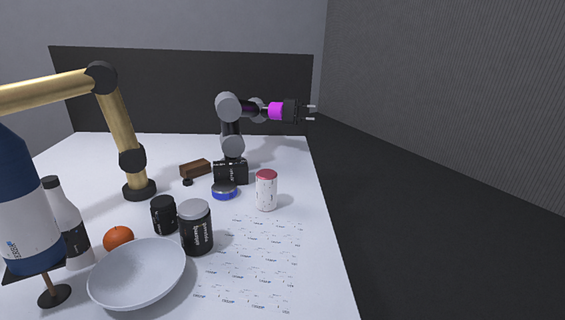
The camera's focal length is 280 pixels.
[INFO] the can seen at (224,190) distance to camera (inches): 36.4
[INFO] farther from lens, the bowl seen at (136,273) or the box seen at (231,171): box
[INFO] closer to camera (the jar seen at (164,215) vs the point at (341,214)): jar seen at (164,215)
